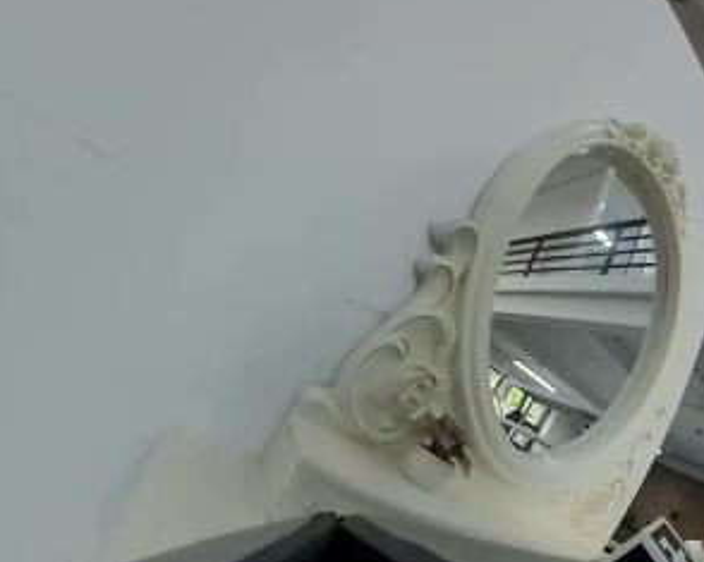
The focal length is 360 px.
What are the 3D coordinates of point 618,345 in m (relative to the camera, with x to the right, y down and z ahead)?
(2.773, 0.583, 3.234)

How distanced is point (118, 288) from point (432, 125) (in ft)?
1.558

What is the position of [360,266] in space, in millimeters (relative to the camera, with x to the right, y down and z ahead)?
(11, -20, 480)

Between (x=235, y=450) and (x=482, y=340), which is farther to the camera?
(x=482, y=340)

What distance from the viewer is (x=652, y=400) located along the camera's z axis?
1.895 feet

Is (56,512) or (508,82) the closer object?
(56,512)

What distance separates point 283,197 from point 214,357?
0.724 feet

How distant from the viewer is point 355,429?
42.8 cm

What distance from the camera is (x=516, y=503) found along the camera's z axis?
496 millimetres

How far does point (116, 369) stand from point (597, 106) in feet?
2.991

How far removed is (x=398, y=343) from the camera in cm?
44.8

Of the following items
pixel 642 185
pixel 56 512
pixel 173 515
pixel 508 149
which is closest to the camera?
pixel 173 515

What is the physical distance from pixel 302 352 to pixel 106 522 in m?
0.367

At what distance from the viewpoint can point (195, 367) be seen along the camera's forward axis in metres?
0.417

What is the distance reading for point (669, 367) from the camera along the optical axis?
1.945ft

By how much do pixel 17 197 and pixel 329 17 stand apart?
48.3 centimetres

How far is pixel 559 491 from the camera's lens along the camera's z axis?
521 millimetres

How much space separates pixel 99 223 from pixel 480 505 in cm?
65.1

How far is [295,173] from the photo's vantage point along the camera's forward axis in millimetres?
460

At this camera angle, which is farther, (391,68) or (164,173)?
(391,68)

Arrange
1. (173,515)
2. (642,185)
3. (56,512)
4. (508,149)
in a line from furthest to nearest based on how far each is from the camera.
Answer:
(642,185) → (508,149) → (56,512) → (173,515)

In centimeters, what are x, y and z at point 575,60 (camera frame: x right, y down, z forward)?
(42.4, -43.5, 59.8)

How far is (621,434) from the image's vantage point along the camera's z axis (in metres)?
0.558
